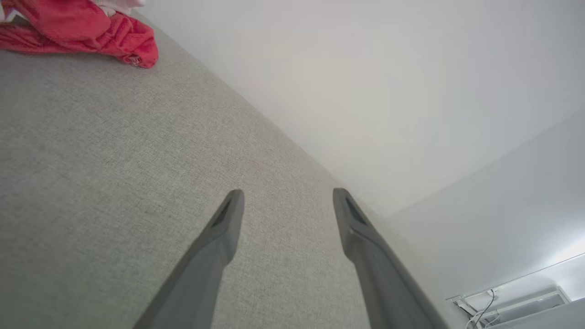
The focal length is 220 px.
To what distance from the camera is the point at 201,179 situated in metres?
0.219

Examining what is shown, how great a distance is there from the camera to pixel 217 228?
78 millimetres

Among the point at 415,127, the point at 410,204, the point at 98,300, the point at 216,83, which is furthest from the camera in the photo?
the point at 410,204

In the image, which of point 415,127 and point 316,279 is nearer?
point 316,279

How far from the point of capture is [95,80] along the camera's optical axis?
0.208 meters

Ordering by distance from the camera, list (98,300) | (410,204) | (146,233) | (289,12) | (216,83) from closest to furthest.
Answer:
(98,300) → (146,233) → (216,83) → (289,12) → (410,204)

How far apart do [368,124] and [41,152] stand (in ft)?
2.028

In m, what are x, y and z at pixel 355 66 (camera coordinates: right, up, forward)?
(0.150, 0.214, 0.528)

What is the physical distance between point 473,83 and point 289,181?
0.541 metres

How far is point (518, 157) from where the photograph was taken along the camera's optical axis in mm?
652

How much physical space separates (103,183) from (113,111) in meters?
0.077

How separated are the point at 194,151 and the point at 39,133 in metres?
0.115

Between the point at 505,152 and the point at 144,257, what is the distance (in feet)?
2.934

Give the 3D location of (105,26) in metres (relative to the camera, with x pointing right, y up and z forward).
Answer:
(-0.171, 0.120, 0.198)

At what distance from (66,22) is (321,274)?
1.094 feet

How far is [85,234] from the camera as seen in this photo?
138mm

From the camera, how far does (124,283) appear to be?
0.139 meters

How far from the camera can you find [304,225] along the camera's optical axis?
0.913 ft

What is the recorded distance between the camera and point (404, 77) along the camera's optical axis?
537 millimetres

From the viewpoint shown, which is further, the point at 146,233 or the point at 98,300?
the point at 146,233

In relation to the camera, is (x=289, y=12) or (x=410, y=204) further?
(x=410, y=204)

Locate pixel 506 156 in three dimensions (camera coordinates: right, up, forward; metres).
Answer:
(0.648, 0.001, 0.654)

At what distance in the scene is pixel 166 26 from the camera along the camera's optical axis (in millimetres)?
495
